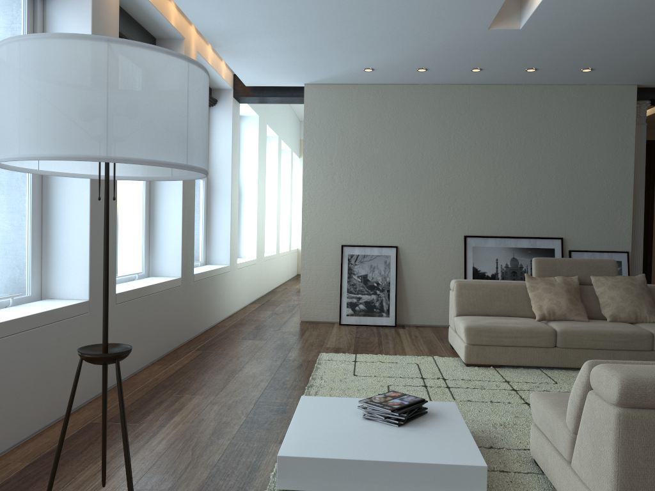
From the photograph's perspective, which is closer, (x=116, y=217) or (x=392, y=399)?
(x=392, y=399)

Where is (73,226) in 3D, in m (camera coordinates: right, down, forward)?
(-1.67, -0.12, 3.72)

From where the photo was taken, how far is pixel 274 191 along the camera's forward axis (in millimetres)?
11251

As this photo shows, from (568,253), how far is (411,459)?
17.1ft

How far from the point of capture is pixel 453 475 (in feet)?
7.91

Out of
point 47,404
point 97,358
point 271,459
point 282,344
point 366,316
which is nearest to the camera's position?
point 97,358

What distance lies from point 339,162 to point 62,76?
5.55 meters

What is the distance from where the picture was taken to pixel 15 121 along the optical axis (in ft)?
5.54

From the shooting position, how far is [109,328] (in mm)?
4020

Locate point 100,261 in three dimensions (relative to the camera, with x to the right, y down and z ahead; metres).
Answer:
(-1.55, 0.11, 3.86)

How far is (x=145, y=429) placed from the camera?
129 inches

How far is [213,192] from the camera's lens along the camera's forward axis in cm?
751

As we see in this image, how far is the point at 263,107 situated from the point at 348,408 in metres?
7.33

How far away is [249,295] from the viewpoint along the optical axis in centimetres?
881

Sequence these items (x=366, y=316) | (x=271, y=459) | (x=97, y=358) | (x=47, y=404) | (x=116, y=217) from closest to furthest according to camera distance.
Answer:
(x=97, y=358) < (x=271, y=459) < (x=47, y=404) < (x=116, y=217) < (x=366, y=316)

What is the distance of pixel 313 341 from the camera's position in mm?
5926

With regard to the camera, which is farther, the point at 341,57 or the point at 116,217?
the point at 341,57

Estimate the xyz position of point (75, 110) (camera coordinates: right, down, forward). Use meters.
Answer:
(-0.74, -0.39, 1.65)

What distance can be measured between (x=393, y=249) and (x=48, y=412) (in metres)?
4.59

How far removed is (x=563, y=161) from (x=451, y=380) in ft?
12.3

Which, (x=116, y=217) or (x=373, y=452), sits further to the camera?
(x=116, y=217)

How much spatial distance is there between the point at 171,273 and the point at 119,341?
145cm

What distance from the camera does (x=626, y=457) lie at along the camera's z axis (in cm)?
190
